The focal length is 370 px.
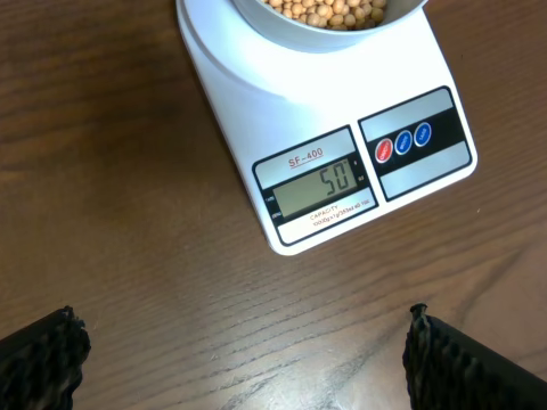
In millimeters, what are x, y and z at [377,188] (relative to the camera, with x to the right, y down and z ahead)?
(65, -10, 239)

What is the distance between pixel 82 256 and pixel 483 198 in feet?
0.898

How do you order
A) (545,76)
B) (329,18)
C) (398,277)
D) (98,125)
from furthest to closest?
(545,76) > (398,277) > (98,125) > (329,18)

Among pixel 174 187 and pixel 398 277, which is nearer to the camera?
pixel 174 187

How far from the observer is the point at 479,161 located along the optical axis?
0.273m

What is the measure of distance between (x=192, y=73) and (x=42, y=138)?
4.03 inches

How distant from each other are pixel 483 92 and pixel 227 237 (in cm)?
21.2

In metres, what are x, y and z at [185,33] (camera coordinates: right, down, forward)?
(-0.052, -0.100, 0.211)

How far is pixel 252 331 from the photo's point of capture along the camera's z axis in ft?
0.774

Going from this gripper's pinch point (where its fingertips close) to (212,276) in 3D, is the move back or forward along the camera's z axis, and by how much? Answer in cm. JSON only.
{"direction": "forward", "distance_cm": 13.9}

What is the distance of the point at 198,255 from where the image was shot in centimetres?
23.3

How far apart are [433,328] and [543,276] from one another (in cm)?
23.7

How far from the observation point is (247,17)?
0.184 m

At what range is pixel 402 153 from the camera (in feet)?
0.794

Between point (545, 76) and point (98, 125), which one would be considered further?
point (545, 76)

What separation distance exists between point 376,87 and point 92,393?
258mm

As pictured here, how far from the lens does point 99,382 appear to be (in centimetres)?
21.7

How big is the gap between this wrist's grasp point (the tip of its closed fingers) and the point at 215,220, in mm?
146

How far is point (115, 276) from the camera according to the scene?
0.223 meters

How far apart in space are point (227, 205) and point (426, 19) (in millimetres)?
178

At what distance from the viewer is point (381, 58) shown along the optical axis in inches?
9.32

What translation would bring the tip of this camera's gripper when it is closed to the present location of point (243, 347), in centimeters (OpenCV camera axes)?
(-1.2, 5.7, 13.9)

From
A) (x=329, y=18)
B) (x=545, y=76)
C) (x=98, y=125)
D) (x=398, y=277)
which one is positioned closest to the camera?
(x=329, y=18)

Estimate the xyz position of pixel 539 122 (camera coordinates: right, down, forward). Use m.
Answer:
(0.195, -0.061, 0.284)

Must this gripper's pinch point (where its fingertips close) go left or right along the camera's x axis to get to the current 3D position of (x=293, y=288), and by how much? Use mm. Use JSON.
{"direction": "right", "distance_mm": 20}

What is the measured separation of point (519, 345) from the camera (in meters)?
0.269
